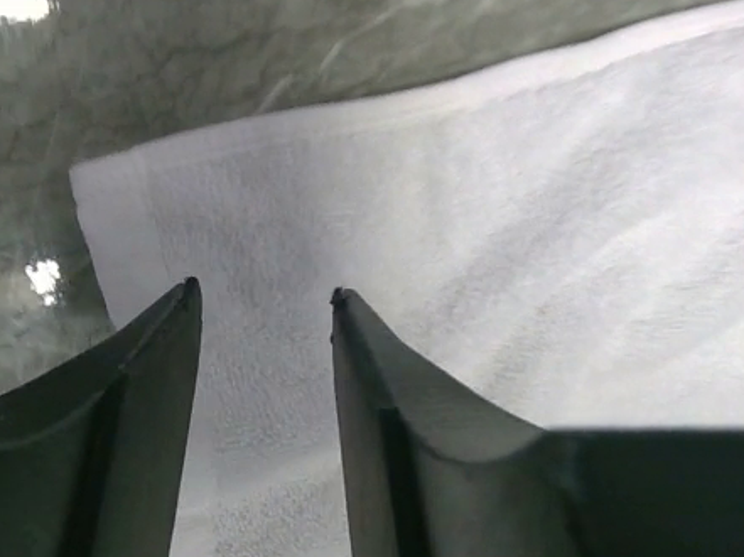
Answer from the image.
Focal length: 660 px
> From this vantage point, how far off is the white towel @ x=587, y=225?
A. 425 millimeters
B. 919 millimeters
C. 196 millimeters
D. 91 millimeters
C. 196 millimeters
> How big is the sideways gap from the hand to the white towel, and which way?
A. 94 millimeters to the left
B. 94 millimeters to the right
B. 94 millimeters to the right
